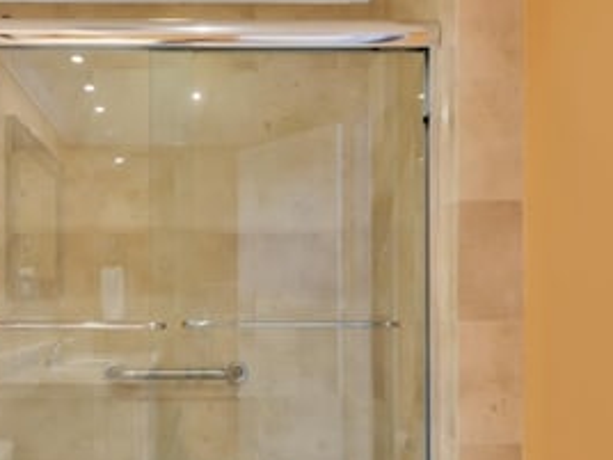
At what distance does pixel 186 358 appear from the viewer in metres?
2.53

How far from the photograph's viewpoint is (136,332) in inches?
97.9

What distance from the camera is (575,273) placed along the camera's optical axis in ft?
5.69

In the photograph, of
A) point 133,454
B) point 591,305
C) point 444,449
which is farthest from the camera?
point 133,454

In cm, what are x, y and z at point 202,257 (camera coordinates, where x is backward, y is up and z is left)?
(-254, -10, 36)

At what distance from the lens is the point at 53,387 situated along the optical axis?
7.95ft

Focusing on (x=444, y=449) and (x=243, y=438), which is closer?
(x=444, y=449)

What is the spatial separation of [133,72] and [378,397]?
52.1 inches

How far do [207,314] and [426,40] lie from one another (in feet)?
3.55

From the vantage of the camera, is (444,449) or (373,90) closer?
(444,449)

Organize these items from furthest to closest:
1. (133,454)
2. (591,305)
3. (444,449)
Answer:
(133,454) → (444,449) → (591,305)

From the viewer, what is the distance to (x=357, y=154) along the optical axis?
8.71 feet

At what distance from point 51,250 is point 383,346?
117 cm

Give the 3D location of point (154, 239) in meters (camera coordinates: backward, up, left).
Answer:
(-2.51, -0.03, 0.52)

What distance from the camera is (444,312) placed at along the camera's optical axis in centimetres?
207

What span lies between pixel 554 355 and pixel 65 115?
1.66 m

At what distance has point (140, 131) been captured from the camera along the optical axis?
249 centimetres

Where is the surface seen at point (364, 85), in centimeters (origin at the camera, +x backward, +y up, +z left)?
(-250, 44, -17)

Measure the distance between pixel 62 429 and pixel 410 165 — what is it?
142 cm

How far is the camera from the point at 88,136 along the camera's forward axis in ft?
8.21

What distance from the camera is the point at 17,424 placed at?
2.38 m

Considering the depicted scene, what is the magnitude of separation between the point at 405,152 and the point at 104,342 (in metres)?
1.15

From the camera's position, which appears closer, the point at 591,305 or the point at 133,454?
the point at 591,305
